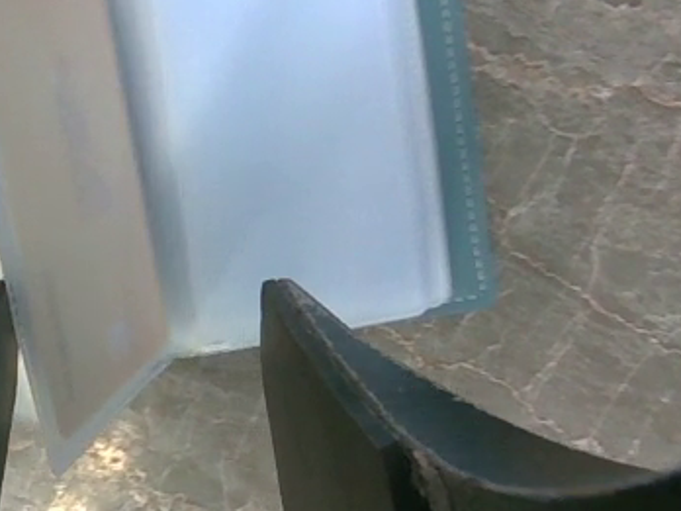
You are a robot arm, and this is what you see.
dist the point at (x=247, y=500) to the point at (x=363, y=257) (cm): 6.9
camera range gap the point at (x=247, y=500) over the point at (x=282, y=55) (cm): 2.9
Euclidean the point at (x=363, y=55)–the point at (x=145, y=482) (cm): 11.7
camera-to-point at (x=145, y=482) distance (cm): 21.1
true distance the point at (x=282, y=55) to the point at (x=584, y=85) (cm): 7.5
